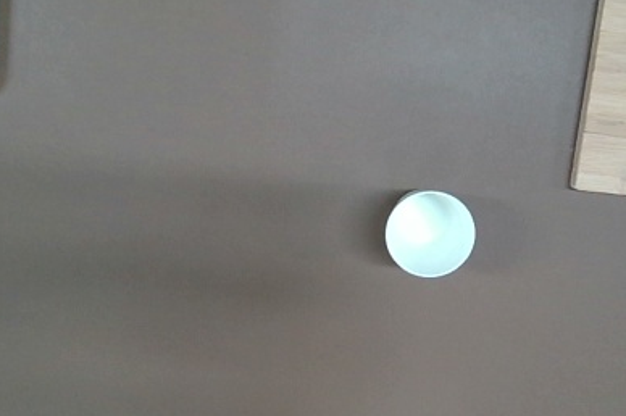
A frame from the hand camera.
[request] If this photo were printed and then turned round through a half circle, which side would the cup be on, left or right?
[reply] Left
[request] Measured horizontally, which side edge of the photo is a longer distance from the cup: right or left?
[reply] Left
